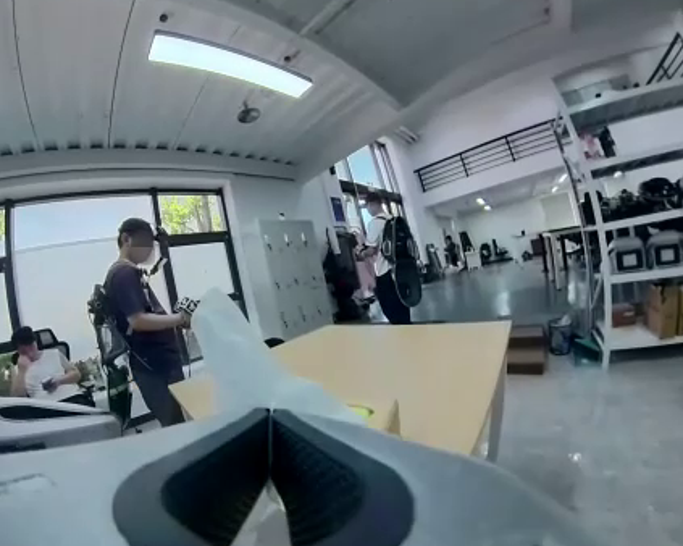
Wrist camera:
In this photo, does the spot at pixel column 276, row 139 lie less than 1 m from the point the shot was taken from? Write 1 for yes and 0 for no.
0
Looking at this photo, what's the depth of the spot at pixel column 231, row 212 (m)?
~2.72 m
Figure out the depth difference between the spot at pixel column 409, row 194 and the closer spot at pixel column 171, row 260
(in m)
~2.64 m
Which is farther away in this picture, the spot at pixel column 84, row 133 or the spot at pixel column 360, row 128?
the spot at pixel column 360, row 128
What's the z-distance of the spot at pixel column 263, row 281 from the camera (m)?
~2.54 m
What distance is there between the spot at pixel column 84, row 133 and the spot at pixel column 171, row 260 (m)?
~1.58 m
